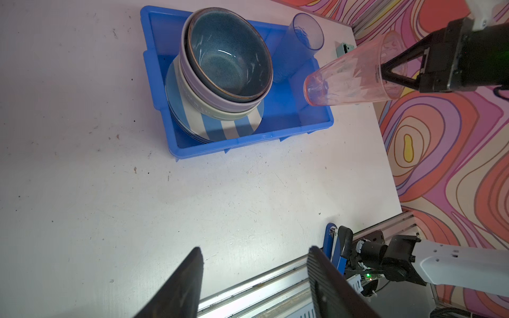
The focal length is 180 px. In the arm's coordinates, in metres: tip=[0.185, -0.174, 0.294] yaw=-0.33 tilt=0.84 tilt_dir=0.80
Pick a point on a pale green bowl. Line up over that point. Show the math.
Pale green bowl: pixel (215, 115)
Where the gripper would land: (189, 222)
Offset right in the image ≈ 0.014 m
Offset up in the image ≈ 0.164 m
Image right, in the arm's axes = (cos(yaw), sin(yaw)) = (cos(-0.33), sin(-0.33)) = (0.946, -0.324)
Image up, in the arm's axes = (-sin(yaw), cos(yaw)) = (0.324, 0.946)
Move = offset right × image right + offset up × image up = 0.014 × (0.946, -0.324) + 0.164 × (0.324, 0.946) = (0.066, 0.151) m
Target = tip + move = (0.185, -0.174) + (0.066, 0.151) = (0.251, -0.023) m
Distance to move = √(0.066² + 0.151²) = 0.165 m
Lined up before the move (within 0.02 m)? 0.165 ≥ 0.02, so no
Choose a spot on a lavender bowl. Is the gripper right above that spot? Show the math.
Lavender bowl: pixel (193, 82)
Where the gripper would land: (189, 222)
Offset right in the image ≈ -0.028 m (as if seen from straight overhead; perspective puts the point's pixel right of the landing spot)
Offset up in the image ≈ 0.185 m
Image right, in the arm's axes = (cos(yaw), sin(yaw)) = (cos(-0.33), sin(-0.33)) = (0.946, -0.324)
Image up, in the arm's axes = (-sin(yaw), cos(yaw)) = (0.324, 0.946)
Move = offset right × image right + offset up × image up = -0.028 × (0.946, -0.324) + 0.185 × (0.324, 0.946) = (0.033, 0.184) m
Target = tip + move = (0.185, -0.174) + (0.033, 0.184) = (0.218, 0.010) m
Distance to move = √(0.033² + 0.184²) = 0.187 m
Lined up (within 0.02 m)? 0.187 ≥ 0.02, so no
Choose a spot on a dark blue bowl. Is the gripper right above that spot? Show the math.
Dark blue bowl: pixel (228, 55)
Where the gripper would land: (189, 222)
Offset right in the image ≈ 0.032 m
Offset up in the image ≈ 0.284 m
Image right, in the arm's axes = (cos(yaw), sin(yaw)) = (cos(-0.33), sin(-0.33)) = (0.946, -0.324)
Image up, in the arm's axes = (-sin(yaw), cos(yaw)) = (0.324, 0.946)
Move = offset right × image right + offset up × image up = 0.032 × (0.946, -0.324) + 0.284 × (0.324, 0.946) = (0.122, 0.258) m
Target = tip + move = (0.185, -0.174) + (0.122, 0.258) = (0.307, 0.084) m
Distance to move = √(0.122² + 0.258²) = 0.285 m
Lined up (within 0.02 m)? 0.285 ≥ 0.02, so no
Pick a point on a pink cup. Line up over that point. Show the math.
Pink cup: pixel (350, 79)
Where the gripper would land: (189, 222)
Offset right in the image ≈ 0.200 m
Offset up in the image ≈ 0.211 m
Image right, in the arm's axes = (cos(yaw), sin(yaw)) = (cos(-0.33), sin(-0.33)) = (0.946, -0.324)
Image up, in the arm's axes = (-sin(yaw), cos(yaw)) = (0.324, 0.946)
Move = offset right × image right + offset up × image up = 0.200 × (0.946, -0.324) + 0.211 × (0.324, 0.946) = (0.258, 0.135) m
Target = tip + move = (0.185, -0.174) + (0.258, 0.135) = (0.443, -0.039) m
Distance to move = √(0.258² + 0.135²) = 0.291 m
Lined up before the move (within 0.02 m)? 0.291 ≥ 0.02, so no
